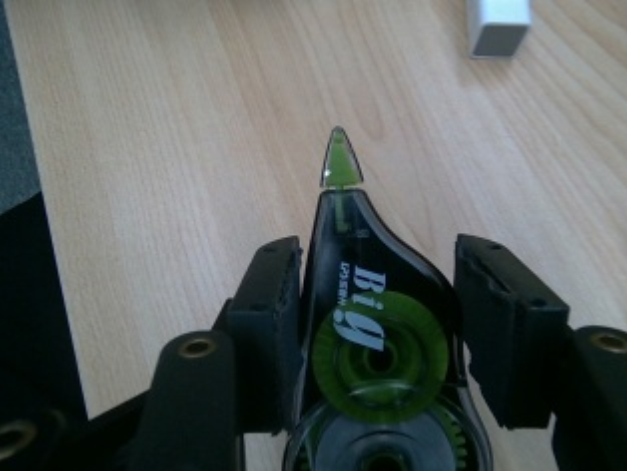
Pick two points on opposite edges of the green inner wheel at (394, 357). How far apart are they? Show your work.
Physical size ≈ 2.4 cm
Endpoints: (312, 357), (448, 357)
Apparent size = 448 - 312 = 136 px
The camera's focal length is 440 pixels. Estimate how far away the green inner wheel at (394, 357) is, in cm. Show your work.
Distance = focal length * physical size / apparent size = 440 * 2.4 / 136 = 7.8 cm
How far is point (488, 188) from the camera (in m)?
0.160
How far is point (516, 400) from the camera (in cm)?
7.2
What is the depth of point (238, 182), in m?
0.161
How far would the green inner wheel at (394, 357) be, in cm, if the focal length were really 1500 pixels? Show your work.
Distance = focal length * physical size / apparent size = 1500 * 2.4 / 136 = 26.5 cm
